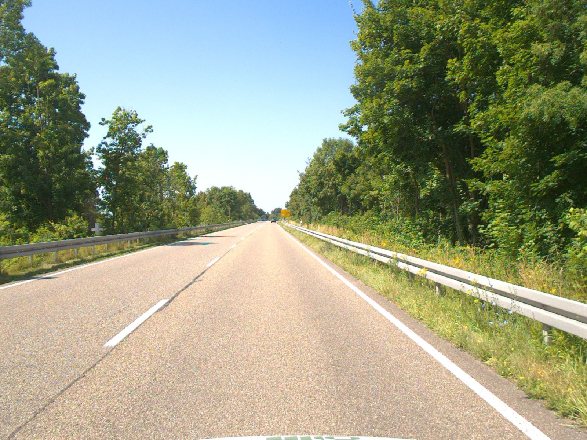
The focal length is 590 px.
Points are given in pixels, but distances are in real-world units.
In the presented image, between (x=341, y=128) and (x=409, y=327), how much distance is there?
2049 centimetres

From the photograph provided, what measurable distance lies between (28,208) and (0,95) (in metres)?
7.78

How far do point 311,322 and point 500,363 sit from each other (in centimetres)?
313

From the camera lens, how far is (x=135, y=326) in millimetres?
8314

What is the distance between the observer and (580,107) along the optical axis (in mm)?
13159

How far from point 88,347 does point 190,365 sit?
1.60 meters

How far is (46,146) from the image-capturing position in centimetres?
3590

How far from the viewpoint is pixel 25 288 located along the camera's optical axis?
12.9m

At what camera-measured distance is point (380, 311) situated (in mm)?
9780

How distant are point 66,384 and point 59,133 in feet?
114

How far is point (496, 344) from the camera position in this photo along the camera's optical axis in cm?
663

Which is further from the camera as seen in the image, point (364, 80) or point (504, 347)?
point (364, 80)

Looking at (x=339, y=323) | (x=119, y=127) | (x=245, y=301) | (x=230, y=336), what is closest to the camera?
(x=230, y=336)

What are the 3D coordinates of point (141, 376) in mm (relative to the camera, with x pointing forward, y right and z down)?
(5863, -1507, 1480)

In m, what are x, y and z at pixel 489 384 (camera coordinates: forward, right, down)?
(5.55, 1.82, 1.46)

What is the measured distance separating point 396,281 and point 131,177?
43.3 meters

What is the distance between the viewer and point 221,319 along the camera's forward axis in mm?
8880

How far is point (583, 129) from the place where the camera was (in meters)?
15.8

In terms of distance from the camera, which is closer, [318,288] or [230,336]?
[230,336]

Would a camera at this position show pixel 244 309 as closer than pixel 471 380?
No

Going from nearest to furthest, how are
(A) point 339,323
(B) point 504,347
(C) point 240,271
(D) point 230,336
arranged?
(B) point 504,347, (D) point 230,336, (A) point 339,323, (C) point 240,271

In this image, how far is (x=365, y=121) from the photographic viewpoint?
2327 centimetres

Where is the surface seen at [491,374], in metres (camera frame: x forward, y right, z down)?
(5.86, 1.94, 1.45)
